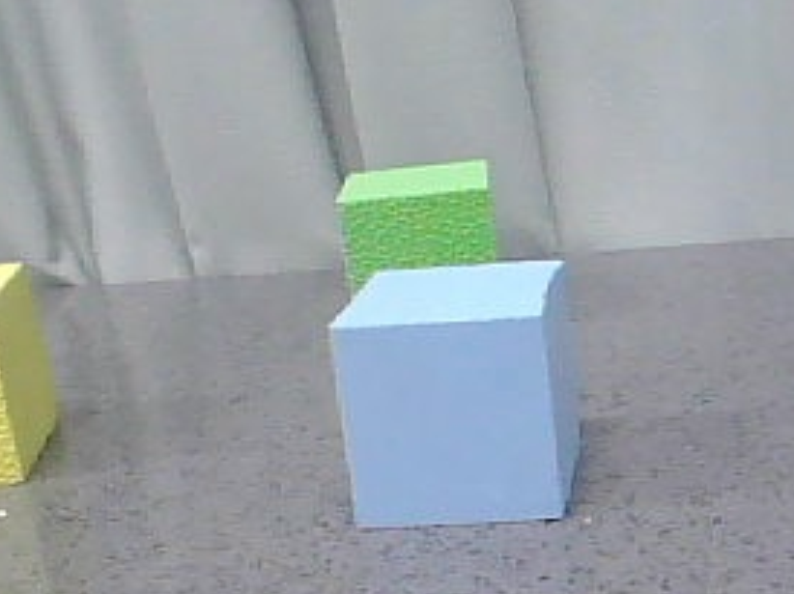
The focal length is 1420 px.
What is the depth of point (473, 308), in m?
0.393
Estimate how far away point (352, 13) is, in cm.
65.5
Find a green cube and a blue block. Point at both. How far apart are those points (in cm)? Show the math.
Green cube: at (410, 215), depth ≈ 56.2 cm
Blue block: at (456, 357), depth ≈ 38.7 cm
Gap across the image ≈ 7.0 cm
Depth gap = 56.2 − 38.7 = 17.5 cm
Total distance = √(gap across the image² + depth gap²) = √(7.0² + 17.5²) = 18.8 cm
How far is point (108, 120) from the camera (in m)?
0.705
